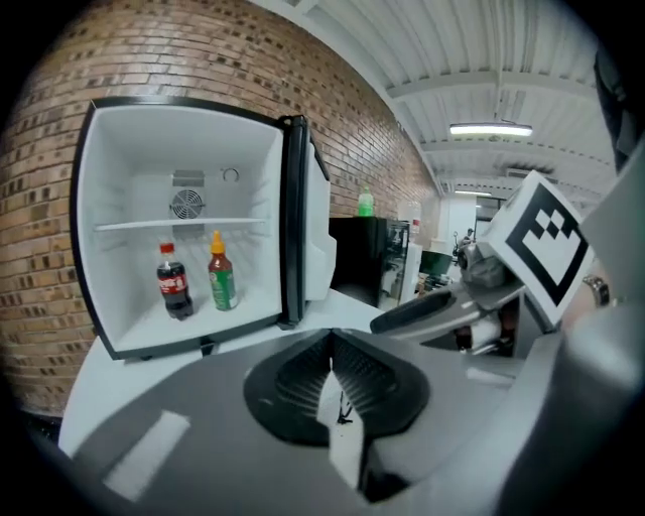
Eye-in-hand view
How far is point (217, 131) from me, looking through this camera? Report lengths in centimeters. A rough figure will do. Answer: Roughly 22 centimeters
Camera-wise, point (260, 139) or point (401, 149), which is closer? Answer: Point (260, 139)
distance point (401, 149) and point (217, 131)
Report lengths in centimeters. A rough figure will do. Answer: Roughly 218 centimeters
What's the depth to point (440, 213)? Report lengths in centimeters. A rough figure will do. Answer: Roughly 442 centimeters
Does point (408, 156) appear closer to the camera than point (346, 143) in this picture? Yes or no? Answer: No
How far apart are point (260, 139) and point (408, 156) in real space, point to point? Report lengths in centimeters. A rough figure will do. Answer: Roughly 238 centimeters
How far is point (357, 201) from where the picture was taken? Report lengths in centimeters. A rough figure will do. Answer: Roughly 114 centimeters
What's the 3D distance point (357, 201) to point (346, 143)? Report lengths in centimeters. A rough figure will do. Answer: Roughly 44 centimeters
